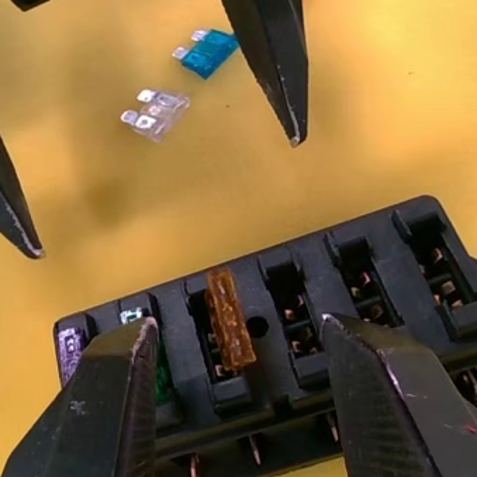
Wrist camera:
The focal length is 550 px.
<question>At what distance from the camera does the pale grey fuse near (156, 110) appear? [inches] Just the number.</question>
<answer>7.3</answer>
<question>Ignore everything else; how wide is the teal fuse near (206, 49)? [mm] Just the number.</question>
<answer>19</answer>
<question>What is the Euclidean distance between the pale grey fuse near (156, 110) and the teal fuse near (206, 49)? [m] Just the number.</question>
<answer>0.027</answer>
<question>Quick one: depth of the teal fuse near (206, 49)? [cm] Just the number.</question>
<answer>18.8</answer>
